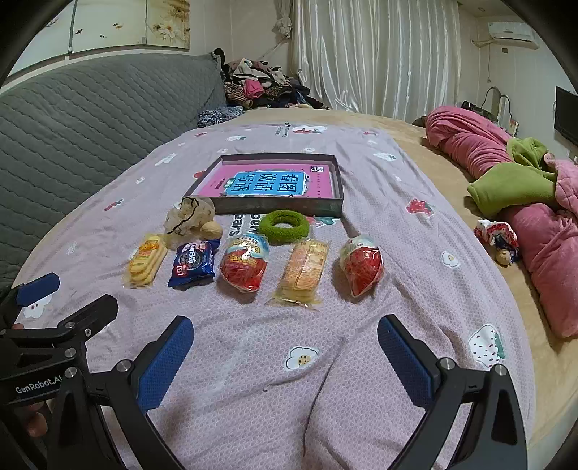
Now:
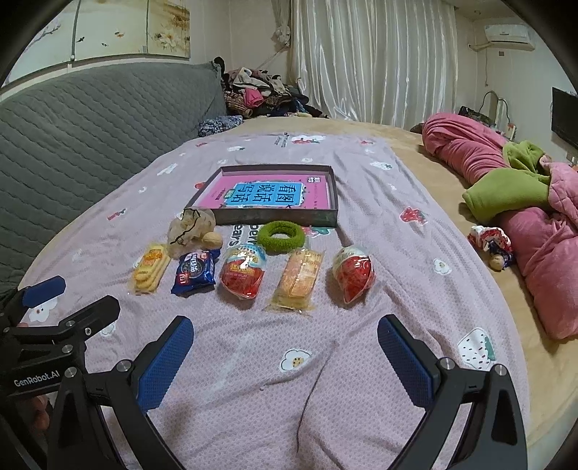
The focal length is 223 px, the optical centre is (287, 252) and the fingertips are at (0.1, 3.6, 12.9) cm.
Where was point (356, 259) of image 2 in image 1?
[364, 249]
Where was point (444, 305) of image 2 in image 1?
[454, 299]
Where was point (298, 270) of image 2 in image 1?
[303, 262]
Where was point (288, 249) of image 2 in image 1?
[291, 239]
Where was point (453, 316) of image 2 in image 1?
[463, 311]
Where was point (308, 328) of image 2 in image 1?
[314, 324]
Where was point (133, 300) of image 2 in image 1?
[128, 294]
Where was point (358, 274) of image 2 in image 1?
[367, 265]
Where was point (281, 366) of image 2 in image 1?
[286, 365]
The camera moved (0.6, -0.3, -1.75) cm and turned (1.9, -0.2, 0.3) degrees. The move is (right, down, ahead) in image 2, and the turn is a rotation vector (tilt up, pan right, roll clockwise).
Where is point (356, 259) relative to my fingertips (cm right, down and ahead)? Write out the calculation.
Match in image 1: (364, 249)
Lens distortion: small
Without the rotation = (364, 249) rotated by (-1.9, 0.2, -0.3) degrees = (365, 256)
Disparity in x = 365 - 356 = 9 px, too small to triangulate
Depth: about 25.5 cm
Right of the camera: about 8.2 cm
Down from the camera: about 0.7 cm
Offset = (right, down, depth) - fingertips = (8.2, 0.7, 25.5) - (0.1, 3.6, 12.9) = (8.1, -2.9, 12.6) cm
Is that point where the fingertips would close? no
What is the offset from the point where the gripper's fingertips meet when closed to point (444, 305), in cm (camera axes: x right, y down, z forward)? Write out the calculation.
Match in image 1: (454, 299)
Lens distortion: too large to triangulate
Depth: about 23.4 cm
Right of the camera: about 20.8 cm
Down from the camera: about 6.9 cm
Offset = (right, down, depth) - fingertips = (20.8, 6.9, 23.4) - (0.1, 3.6, 12.9) = (20.7, 3.3, 10.5) cm
Is that point where the fingertips would close? no
